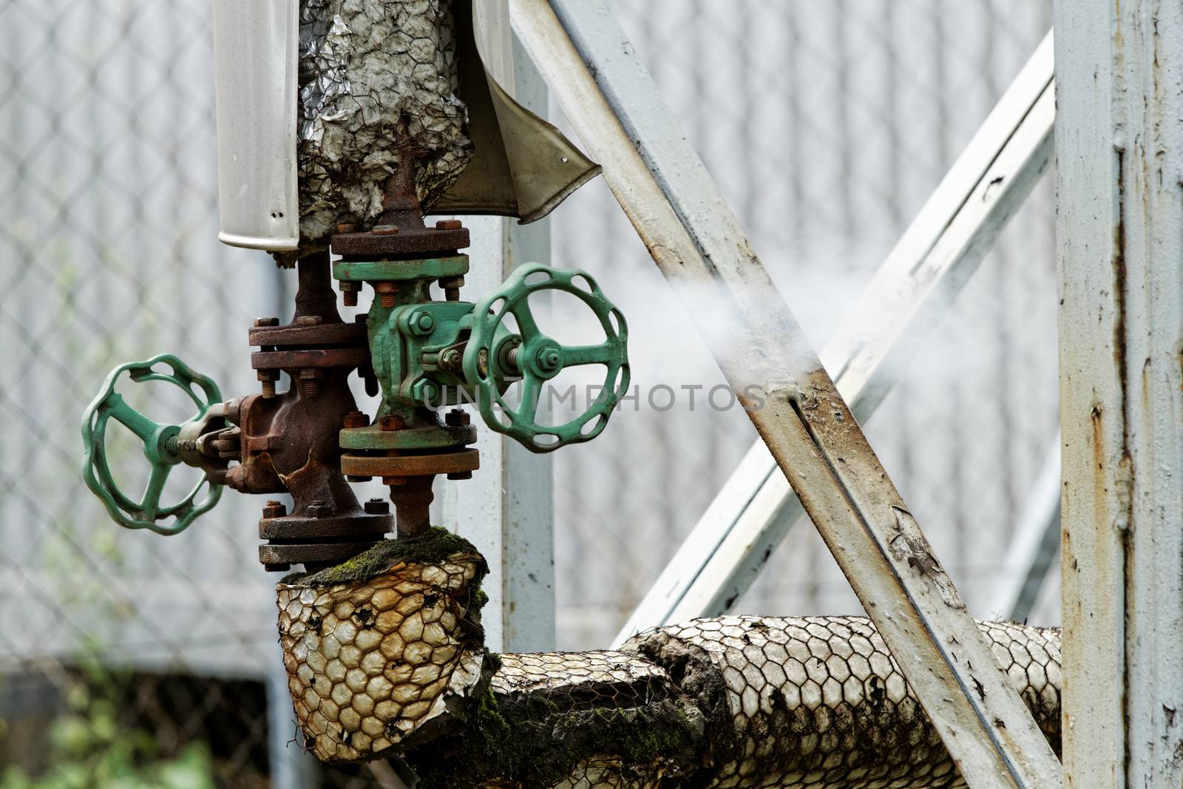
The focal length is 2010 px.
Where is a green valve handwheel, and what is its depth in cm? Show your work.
Location: (542, 357)
Endpoints: (532, 262), (549, 449)
Size in the image = sqrt((549 - 532)^2 + (449 - 262)^2) = 188 px
Actual size ≈ 14.4 cm
Depth = focal length * actual size / size in the image = 2010 * 14.4 / 188 = 154.0 cm
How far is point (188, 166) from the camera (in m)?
2.922
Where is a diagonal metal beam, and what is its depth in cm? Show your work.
Location: (871, 345)
Endpoints: (625, 639), (1051, 38)
Size in the image = sqrt((1051 - 625)^2 + (639 - 38)^2) = 737 px
Actual size ≈ 73.7 cm
Depth = focal length * actual size / size in the image = 2010 * 73.7 / 737 = 201.0 cm
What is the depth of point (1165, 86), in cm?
141.2
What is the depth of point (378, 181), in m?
1.674
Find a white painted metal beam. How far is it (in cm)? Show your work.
Location: (508, 463)
Endpoints: (503, 4), (512, 647)
Size in the image = sqrt((512 - 503)^2 + (647 - 4)^2) = 643 px
Actual size ≈ 70.1 cm
Depth = focal length * actual size / size in the image = 2010 * 70.1 / 643 = 219.1 cm
